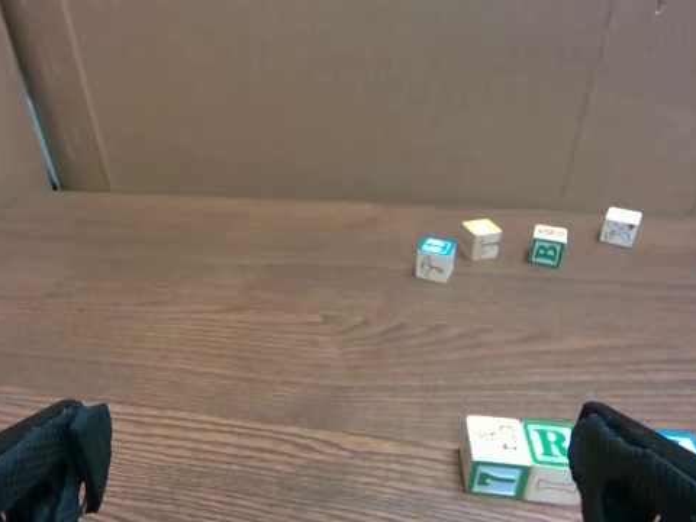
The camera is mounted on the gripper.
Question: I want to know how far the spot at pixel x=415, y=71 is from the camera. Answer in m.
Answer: 0.542 meters.

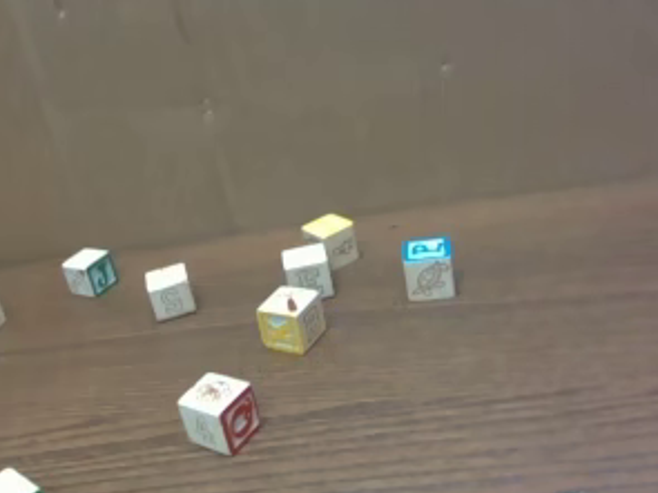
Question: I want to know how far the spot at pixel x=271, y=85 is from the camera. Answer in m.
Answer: 0.582 meters.

